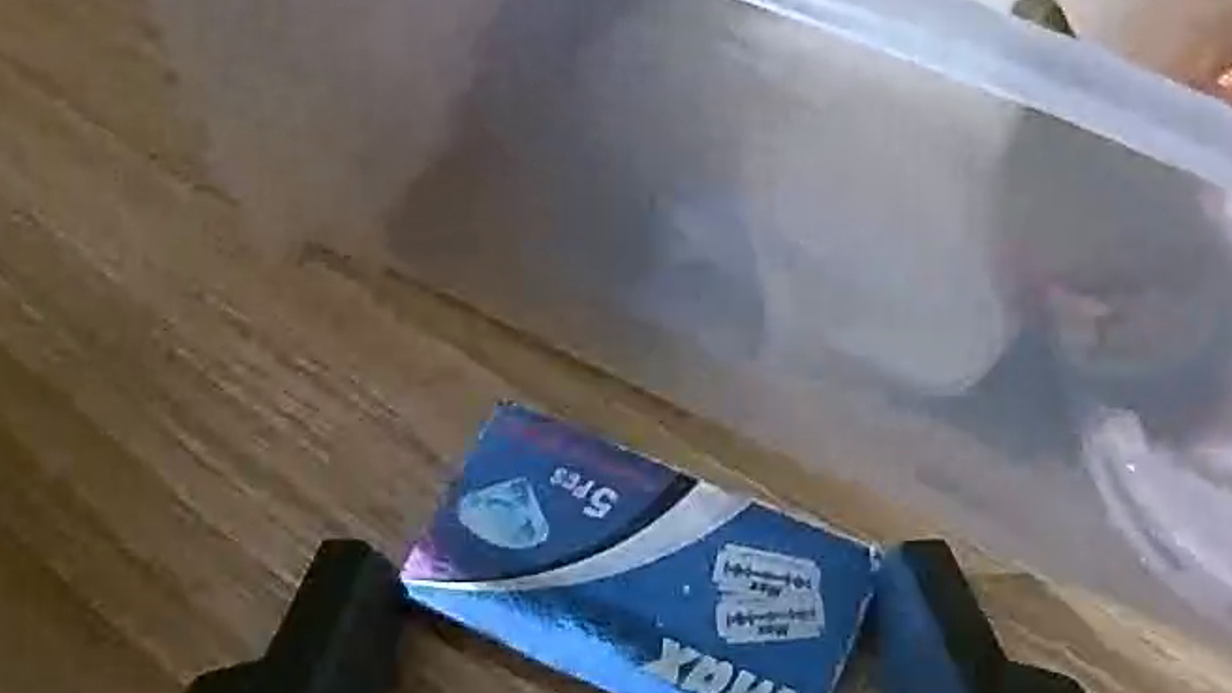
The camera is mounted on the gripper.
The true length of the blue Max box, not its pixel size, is 5 cm.
